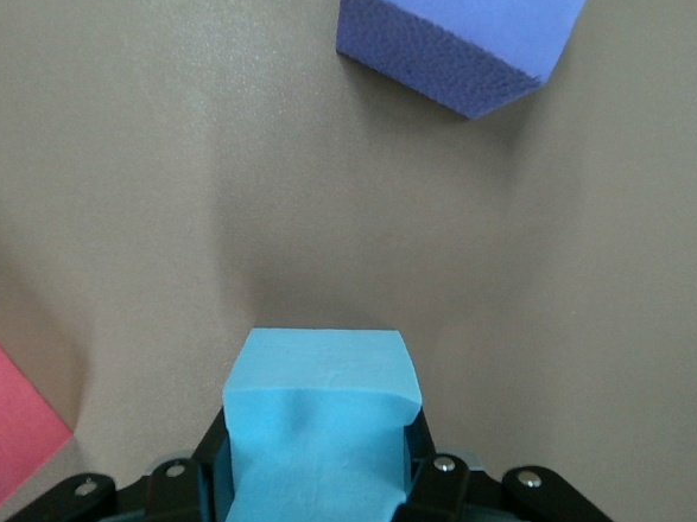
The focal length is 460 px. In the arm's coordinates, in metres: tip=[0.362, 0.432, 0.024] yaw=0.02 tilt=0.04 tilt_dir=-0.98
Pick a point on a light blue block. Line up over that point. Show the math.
Light blue block: pixel (317, 427)
Where the gripper would land: (321, 422)
Offset right in the picture ≈ 0.000 m
Offset up in the picture ≈ 0.017 m
Picture right, in the arm's axes = (cos(yaw), sin(yaw)) = (cos(0.02), sin(0.02)) = (1.000, 0.020)
Picture up, in the arm's axes = (-sin(yaw), cos(yaw)) = (-0.020, 1.000)
Move = offset right * picture right + offset up * picture up = 0.000 * (1.000, 0.020) + 0.017 * (-0.020, 1.000) = (0.000, 0.017) m
New position = tip + move = (0.362, 0.432) + (0.000, 0.017) = (0.362, 0.449) m
Distance to move = sqrt(0.000^2 + 0.017^2) = 0.017 m
Lined up before the move (within 0.02 m)? 0.017 < 0.02, so yes
